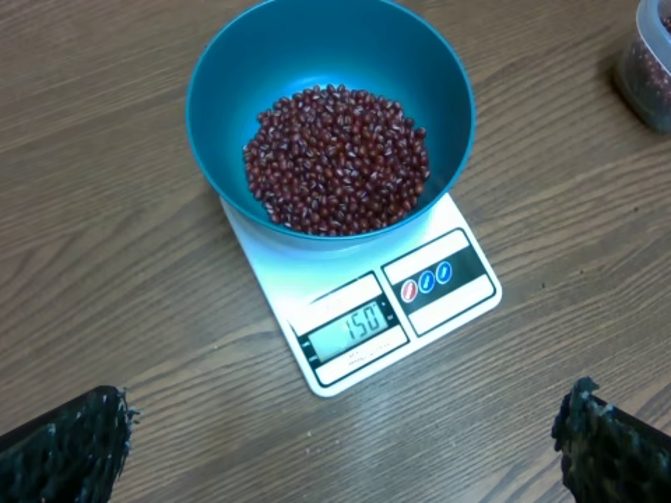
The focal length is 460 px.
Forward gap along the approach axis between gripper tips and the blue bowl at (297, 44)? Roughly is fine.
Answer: 0.28 meters.
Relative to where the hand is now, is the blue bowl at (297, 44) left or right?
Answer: Going by the photo, left.
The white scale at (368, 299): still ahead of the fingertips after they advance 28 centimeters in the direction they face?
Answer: No.
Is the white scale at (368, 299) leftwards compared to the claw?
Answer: No.
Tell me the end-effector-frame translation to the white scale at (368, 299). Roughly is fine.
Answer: Shift 0.01 meters to the right, 0.10 meters down and 0.20 meters forward.
